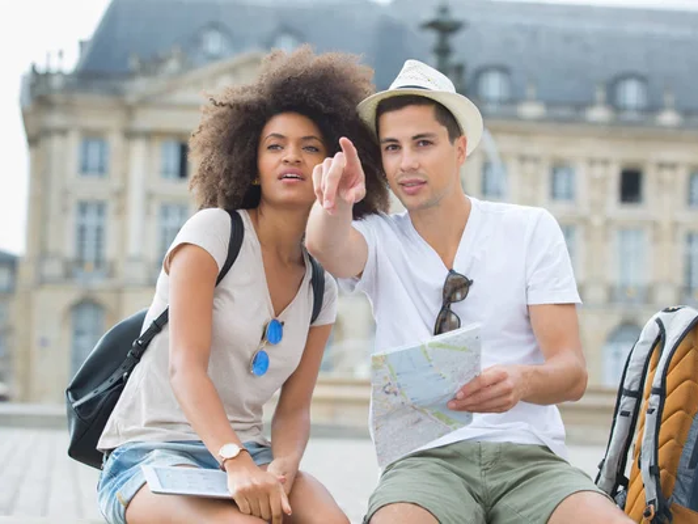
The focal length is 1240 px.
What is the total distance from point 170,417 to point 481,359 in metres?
0.88

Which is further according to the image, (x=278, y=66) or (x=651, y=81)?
(x=651, y=81)

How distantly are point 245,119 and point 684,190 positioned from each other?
42.7m

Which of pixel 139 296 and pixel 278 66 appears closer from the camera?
pixel 278 66

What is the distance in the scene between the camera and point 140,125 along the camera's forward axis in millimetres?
42285

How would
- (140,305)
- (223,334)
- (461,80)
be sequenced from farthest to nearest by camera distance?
(140,305) → (461,80) → (223,334)

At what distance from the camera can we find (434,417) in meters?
3.31

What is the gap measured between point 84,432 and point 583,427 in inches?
444

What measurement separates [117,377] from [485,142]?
36.8m

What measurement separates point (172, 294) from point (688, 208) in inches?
1711

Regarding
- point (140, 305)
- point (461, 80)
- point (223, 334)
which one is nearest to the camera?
point (223, 334)

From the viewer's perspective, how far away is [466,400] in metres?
3.19

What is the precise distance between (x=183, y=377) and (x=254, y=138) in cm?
82

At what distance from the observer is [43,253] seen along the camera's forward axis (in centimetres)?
4159

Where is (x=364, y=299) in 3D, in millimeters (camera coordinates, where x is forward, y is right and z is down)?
(42778, 544, 1292)

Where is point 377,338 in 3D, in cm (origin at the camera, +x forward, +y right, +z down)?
(366, 9, 23)

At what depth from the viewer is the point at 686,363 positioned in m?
3.55

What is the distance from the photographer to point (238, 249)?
354 cm

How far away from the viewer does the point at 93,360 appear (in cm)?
361

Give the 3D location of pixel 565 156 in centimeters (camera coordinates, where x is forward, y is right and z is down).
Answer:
(4418, 774, -377)

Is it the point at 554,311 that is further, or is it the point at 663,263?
the point at 663,263

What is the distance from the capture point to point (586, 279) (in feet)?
144

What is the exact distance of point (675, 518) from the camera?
3.52 metres
